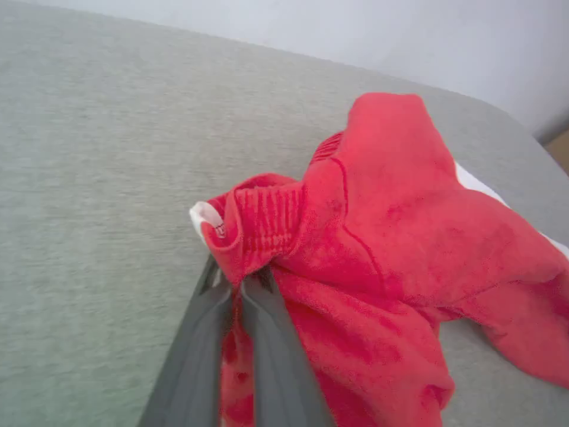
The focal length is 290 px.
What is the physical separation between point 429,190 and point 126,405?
16.5 cm

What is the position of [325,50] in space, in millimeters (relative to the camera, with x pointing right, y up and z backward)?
(66, 273, -504)

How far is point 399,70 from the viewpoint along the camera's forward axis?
0.577m

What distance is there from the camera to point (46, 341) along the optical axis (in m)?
0.095

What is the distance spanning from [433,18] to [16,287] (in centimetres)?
63.5

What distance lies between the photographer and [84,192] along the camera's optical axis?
129 millimetres

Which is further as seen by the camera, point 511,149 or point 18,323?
point 511,149

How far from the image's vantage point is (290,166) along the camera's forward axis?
0.655 ft

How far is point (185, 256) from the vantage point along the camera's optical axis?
135 mm

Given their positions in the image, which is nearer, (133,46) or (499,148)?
(133,46)

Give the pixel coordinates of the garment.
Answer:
[391, 237]

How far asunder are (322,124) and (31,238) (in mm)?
211

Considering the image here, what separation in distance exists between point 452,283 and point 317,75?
0.237 m

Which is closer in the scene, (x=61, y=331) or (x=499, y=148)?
(x=61, y=331)

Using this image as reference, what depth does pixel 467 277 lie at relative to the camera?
0.153m

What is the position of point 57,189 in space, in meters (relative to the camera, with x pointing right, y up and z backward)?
(-0.107, 0.012, -0.124)

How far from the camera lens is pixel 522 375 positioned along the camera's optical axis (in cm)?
19.5

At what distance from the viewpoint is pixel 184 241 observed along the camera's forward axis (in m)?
0.138
